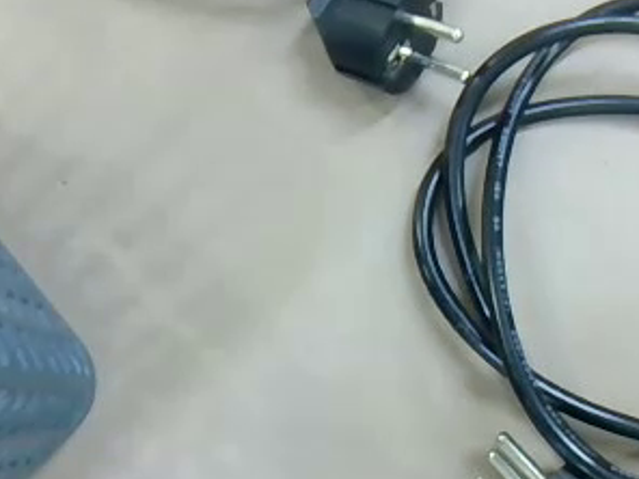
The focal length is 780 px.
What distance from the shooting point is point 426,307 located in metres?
0.240

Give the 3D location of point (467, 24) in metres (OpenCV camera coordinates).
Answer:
(0.051, -0.074, 0.259)

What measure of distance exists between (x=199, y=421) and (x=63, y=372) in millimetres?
51

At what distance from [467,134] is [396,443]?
0.098 metres

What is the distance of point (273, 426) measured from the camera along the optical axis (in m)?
0.234

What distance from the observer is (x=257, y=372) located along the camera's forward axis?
238 mm

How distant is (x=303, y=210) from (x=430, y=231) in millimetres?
40

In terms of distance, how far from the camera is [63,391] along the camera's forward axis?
202mm

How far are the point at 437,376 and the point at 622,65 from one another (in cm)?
12.5

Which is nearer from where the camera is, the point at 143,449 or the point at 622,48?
the point at 143,449

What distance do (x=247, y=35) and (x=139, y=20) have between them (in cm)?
3.9

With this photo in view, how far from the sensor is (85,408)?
0.231 metres

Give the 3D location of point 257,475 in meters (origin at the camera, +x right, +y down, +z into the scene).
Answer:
(-0.018, 0.072, 0.232)

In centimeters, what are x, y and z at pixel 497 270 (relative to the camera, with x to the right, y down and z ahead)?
(5.3, 0.9, 22.9)

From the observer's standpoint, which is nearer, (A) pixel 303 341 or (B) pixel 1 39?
(A) pixel 303 341

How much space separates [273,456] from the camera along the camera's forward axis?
23.3 cm

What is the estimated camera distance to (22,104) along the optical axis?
0.846ft

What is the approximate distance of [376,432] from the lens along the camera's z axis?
233mm

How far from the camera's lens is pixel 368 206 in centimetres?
24.7

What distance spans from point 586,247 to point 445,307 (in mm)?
52
